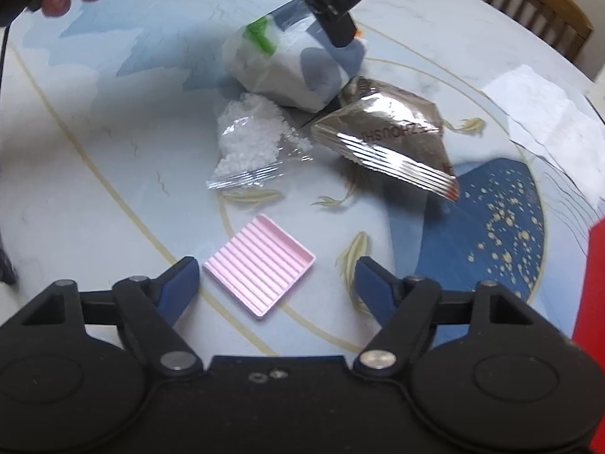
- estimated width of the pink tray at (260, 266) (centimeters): 4.5
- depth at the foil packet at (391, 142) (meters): 0.179
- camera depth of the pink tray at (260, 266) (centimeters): 17.1
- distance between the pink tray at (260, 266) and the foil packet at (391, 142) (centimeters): 9.8
